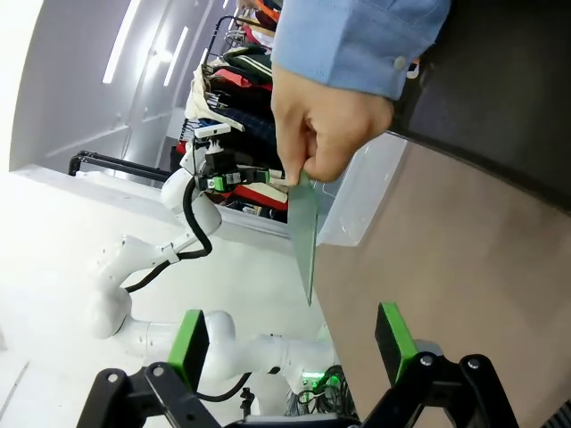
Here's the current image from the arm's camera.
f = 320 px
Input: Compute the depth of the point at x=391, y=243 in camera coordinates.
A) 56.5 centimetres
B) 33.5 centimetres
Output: A
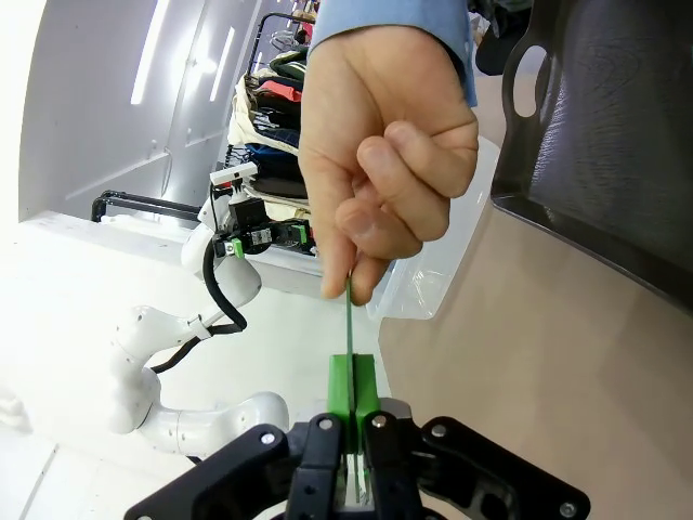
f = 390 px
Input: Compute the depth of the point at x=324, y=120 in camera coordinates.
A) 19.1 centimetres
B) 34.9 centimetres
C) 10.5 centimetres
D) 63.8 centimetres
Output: A
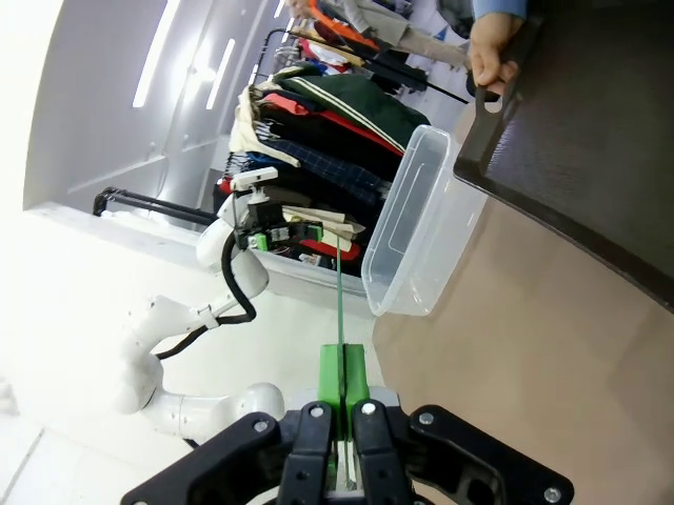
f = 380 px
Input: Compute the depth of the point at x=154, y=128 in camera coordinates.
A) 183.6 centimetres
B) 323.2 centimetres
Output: B
